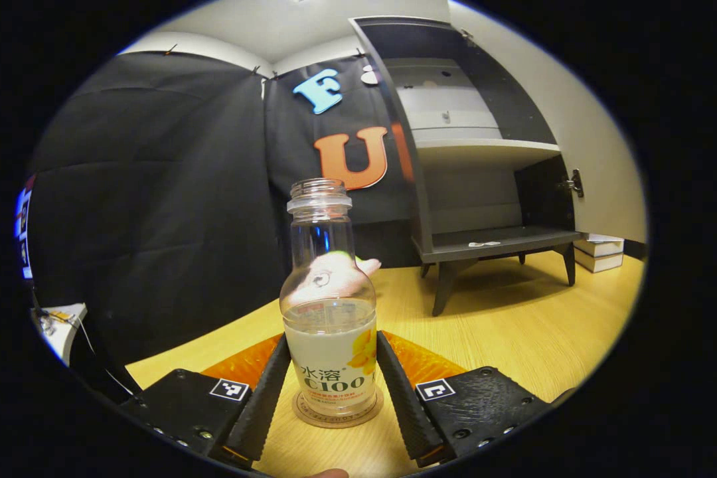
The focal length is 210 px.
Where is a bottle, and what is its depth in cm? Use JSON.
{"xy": [328, 297], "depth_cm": 10.9}
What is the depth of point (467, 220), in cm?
50.2
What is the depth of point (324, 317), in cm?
10.6
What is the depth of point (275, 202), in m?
0.862
